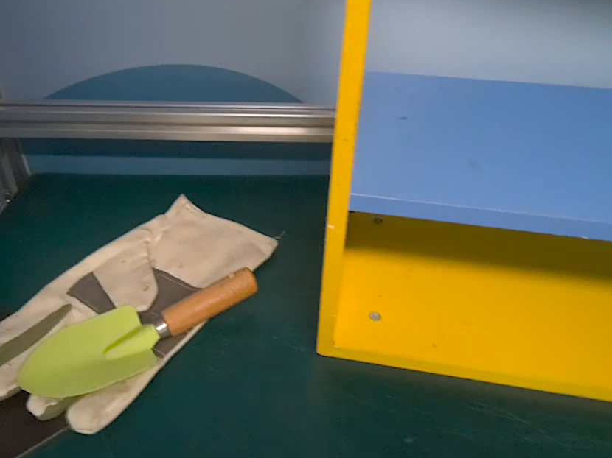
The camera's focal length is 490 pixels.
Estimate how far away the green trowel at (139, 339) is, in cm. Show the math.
Physical size ~ 5.2 cm
Endpoints: (127, 306), (150, 367)
Size in the image = sqrt((150 - 127)**2 + (367 - 306)**2) = 65 px
Distance from the camera = focal length * physical size / size in the image = 490 * 5.2 / 65 = 39.2 cm
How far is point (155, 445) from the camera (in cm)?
33.6
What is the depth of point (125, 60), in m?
0.533
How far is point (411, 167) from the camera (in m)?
0.316
